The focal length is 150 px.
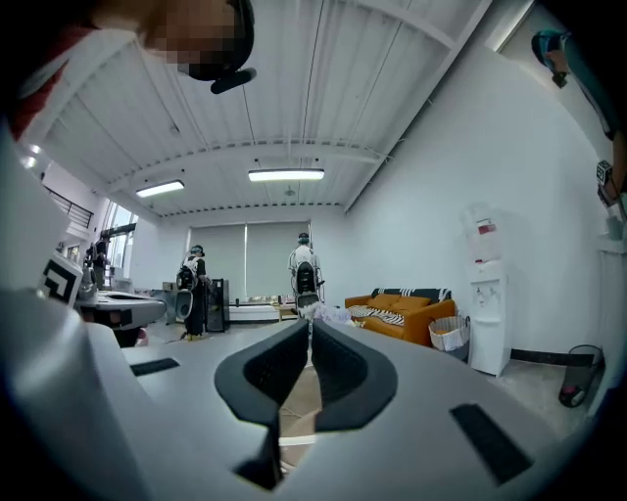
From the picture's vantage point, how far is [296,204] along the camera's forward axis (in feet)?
12.065

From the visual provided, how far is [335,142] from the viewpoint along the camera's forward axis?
1.939 metres

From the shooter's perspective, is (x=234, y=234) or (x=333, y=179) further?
(x=234, y=234)

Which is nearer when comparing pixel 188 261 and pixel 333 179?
pixel 188 261

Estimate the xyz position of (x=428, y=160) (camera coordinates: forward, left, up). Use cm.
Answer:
(136.9, -137.7, 106.9)

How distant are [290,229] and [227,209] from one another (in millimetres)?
1726

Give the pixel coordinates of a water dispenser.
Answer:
(483,299)

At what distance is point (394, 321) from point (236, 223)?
378.9 cm

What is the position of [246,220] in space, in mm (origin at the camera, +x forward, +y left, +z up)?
(3473, 1717, 712)

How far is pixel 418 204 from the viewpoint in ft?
5.391

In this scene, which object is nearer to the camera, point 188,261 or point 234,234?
point 188,261

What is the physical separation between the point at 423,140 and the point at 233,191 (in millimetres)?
3440

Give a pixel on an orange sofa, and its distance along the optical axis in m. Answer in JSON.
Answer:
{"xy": [406, 305], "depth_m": 1.640}

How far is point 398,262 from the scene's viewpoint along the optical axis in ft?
6.886

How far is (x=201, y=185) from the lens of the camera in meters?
2.425

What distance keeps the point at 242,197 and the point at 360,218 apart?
2.721m

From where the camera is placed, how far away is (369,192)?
9.011 ft

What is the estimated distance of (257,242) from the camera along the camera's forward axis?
3.557 meters

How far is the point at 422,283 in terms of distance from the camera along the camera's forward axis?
1631 mm
